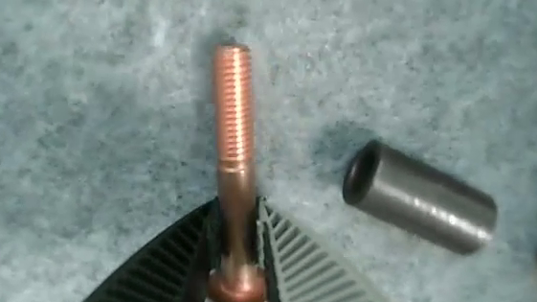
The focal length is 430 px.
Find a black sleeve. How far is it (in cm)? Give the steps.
Pixel: (419, 197)
Opposite edges: (406, 230), (435, 168)
Size in the image = √((435 − 406)² + (230 − 168)²) = 68 px
True size ≈ 1.7 cm
Distance = focal length × true size / size in the image = 430 × 1.7 / 68 = 10.8 cm
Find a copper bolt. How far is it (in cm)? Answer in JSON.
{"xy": [233, 121], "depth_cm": 10.4}
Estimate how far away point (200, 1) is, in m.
0.10
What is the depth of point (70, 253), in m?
0.13
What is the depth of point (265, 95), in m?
0.11
